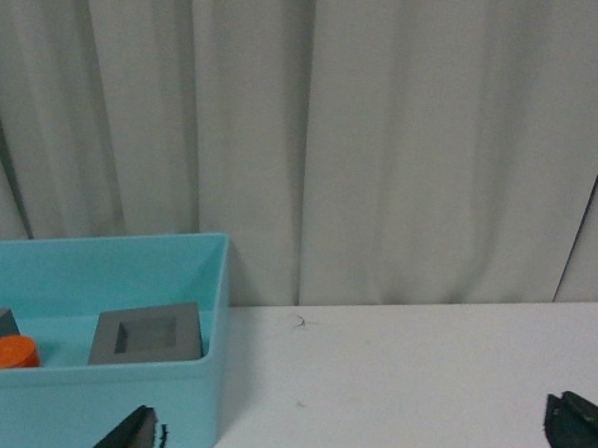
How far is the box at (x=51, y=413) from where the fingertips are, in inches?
Roughly 13.8 inches.
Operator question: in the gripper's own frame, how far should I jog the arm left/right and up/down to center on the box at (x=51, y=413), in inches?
7.6 inches left; 7.9 inches down.
